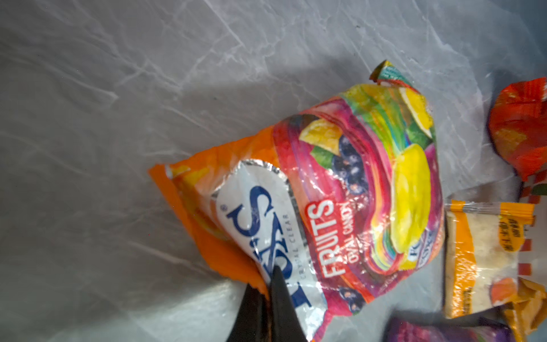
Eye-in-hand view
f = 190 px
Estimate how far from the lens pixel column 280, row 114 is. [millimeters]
118 millimeters
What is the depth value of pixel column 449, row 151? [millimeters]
171 millimeters
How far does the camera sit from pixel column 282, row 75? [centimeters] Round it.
12 centimeters
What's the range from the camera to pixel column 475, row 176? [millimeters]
184 millimeters
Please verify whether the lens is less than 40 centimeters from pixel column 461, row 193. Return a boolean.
True
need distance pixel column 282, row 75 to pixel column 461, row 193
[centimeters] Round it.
20 centimeters
